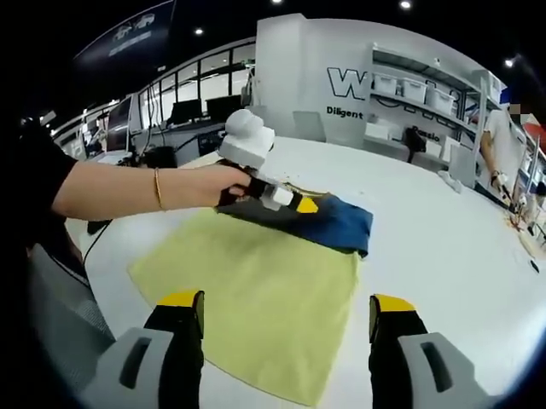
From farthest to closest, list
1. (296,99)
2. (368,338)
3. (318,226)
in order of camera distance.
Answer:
(296,99) > (318,226) > (368,338)

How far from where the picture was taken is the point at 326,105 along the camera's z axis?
220.2 centimetres

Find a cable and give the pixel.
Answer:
(102,231)

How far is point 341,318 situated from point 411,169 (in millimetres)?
875

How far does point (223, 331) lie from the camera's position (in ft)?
0.591

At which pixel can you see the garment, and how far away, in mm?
(332, 223), 354 mm

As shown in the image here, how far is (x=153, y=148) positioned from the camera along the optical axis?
2.014 m

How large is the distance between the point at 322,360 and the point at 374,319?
13.4 cm

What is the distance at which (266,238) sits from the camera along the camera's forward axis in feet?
1.065

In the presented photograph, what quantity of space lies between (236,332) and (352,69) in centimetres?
285.4

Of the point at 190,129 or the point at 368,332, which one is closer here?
the point at 368,332

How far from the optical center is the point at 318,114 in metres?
1.944

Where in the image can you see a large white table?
(444,256)

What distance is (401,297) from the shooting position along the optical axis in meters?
0.213

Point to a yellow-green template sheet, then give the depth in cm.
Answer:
(256, 290), 23.6 cm

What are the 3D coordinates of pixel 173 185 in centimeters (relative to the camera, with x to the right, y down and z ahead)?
(-13.3, -3.5, 18.9)

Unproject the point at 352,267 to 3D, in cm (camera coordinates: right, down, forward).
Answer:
(11.4, 8.7, 27.0)

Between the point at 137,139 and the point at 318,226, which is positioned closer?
the point at 318,226

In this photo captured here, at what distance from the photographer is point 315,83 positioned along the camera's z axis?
6.742ft

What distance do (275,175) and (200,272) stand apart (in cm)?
38.9

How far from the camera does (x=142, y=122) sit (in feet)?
13.851
